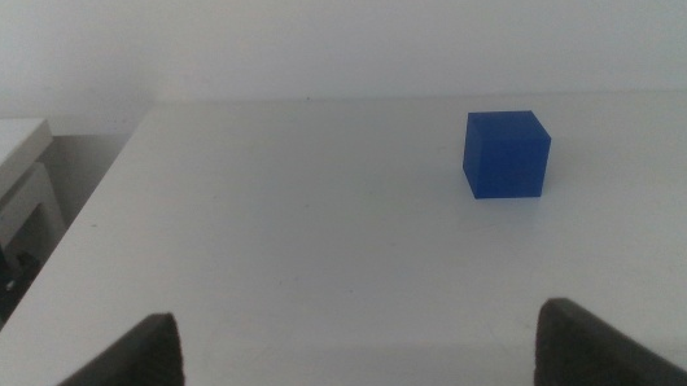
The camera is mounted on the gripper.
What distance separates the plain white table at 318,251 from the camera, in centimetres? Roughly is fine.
About 41 cm.

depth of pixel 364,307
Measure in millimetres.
About 361 mm.

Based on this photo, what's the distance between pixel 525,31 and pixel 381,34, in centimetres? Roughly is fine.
About 15 cm.

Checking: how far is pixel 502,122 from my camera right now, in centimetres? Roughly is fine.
About 46 cm.

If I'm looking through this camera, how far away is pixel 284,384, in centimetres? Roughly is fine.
About 31 cm.

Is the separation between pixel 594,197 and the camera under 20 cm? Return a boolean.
False

